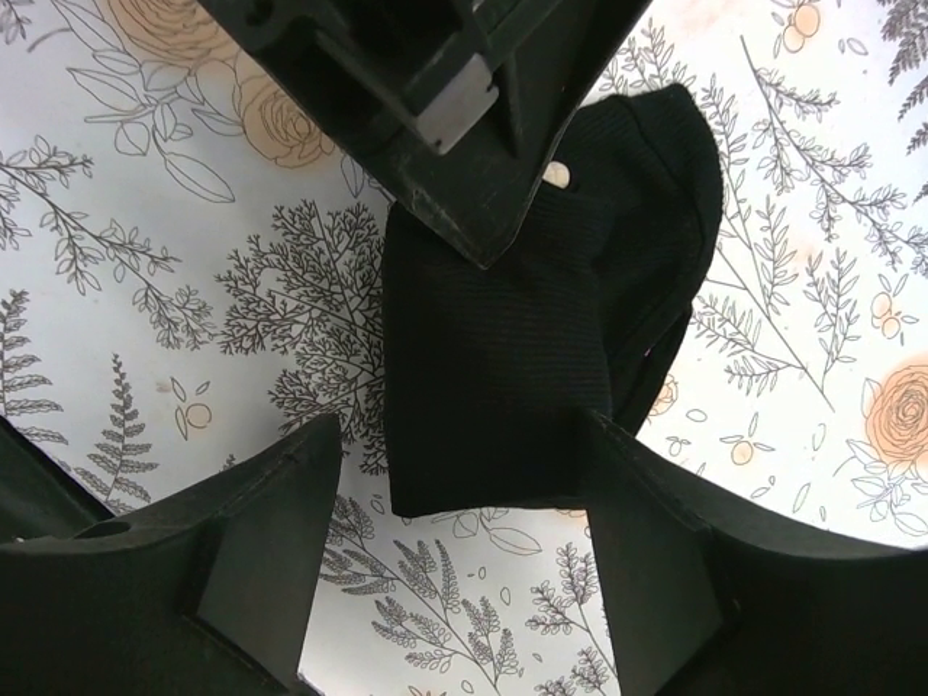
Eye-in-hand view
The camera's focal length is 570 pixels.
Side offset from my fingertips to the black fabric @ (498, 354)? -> 1.0 centimetres to the right
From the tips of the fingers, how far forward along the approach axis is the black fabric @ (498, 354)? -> around 1.3 centimetres
